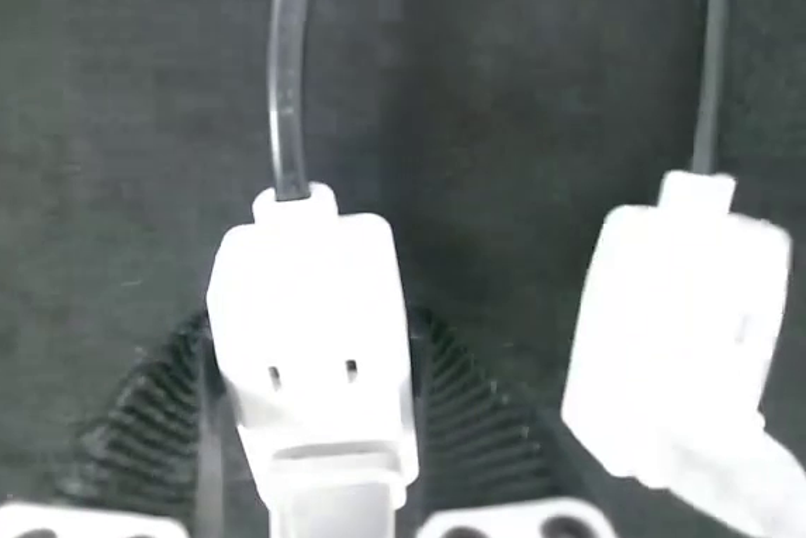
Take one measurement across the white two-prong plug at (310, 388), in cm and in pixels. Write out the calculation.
Physical size ≈ 2.9 cm
Opposite edges: (232, 401), (409, 372)
Apparent size = √((409 - 232)² + (401 - 372)²) = 179 px
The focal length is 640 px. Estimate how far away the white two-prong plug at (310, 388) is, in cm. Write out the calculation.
Distance = focal length · physical size / apparent size = 640 · 2.9 / 179 = 10.4 cm
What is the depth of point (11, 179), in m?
0.128
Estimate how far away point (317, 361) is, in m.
0.101
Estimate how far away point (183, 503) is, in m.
0.083
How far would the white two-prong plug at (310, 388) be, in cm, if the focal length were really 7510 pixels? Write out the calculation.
Distance = focal length · physical size / apparent size = 7510 · 2.9 / 179 = 121.7 cm
